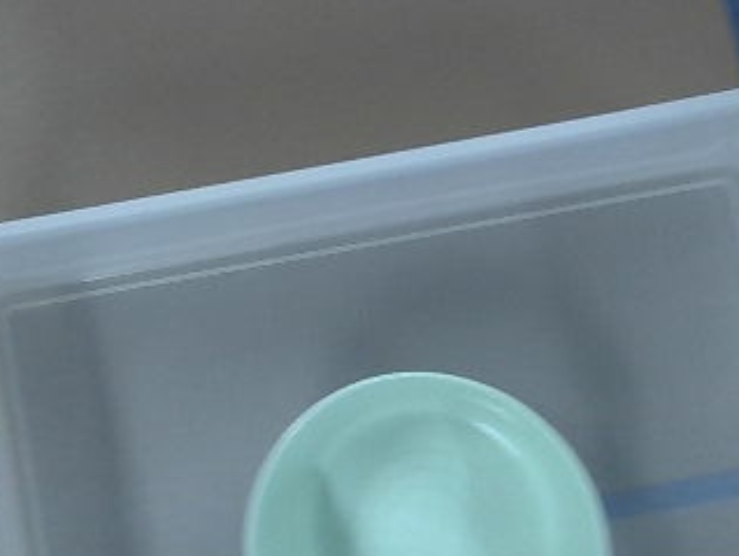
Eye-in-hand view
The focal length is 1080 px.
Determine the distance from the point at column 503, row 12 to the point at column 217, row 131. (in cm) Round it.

12 centimetres

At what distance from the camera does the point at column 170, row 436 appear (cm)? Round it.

42 centimetres

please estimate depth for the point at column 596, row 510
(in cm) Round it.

37 centimetres

